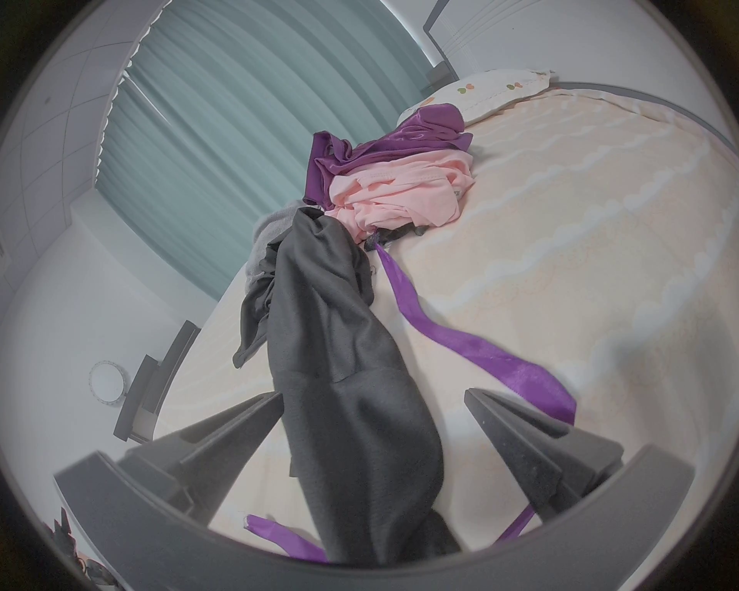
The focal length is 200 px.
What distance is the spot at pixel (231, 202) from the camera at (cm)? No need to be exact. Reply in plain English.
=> About 143 centimeters.
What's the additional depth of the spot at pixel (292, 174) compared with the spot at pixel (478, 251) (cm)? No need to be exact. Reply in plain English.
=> The gap is 116 centimeters.
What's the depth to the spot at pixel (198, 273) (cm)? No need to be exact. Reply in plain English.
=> Estimated at 204 centimeters.
